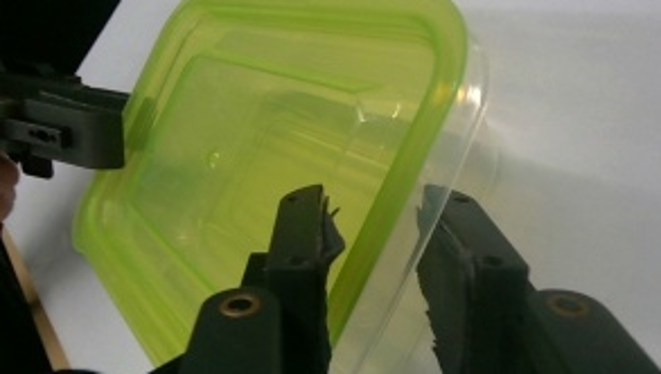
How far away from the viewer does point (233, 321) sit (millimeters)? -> I'd say 65 mm.
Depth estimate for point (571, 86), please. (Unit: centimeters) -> Its depth is about 14.1 cm.
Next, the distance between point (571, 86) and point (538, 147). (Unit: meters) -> Roughly 0.020 m in a straight line.
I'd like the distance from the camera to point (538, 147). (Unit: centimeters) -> I'd say 14.0 cm.
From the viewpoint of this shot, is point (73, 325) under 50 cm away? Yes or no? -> Yes
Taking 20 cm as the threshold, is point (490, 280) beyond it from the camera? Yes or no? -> No
